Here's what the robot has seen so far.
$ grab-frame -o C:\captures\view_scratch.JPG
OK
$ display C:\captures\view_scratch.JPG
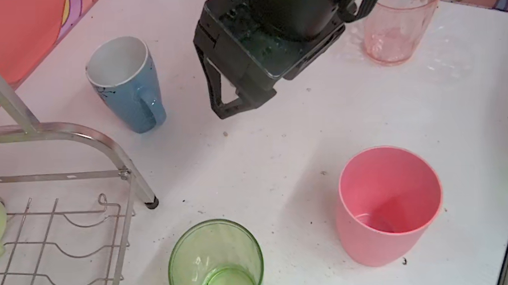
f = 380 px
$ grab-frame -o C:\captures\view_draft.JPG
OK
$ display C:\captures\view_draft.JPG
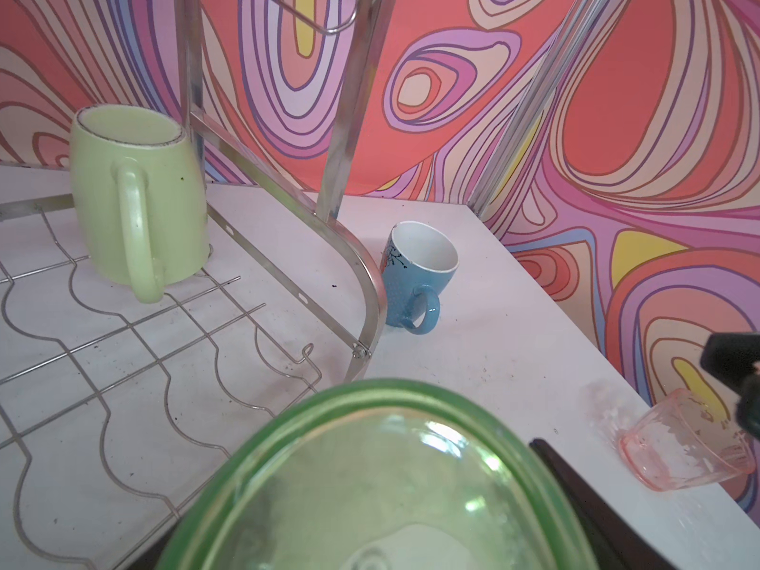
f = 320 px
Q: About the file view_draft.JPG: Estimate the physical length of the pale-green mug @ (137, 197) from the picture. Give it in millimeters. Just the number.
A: 126
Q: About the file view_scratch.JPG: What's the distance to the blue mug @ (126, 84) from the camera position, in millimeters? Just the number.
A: 449
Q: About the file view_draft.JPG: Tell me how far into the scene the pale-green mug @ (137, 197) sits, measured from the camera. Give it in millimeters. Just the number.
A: 201
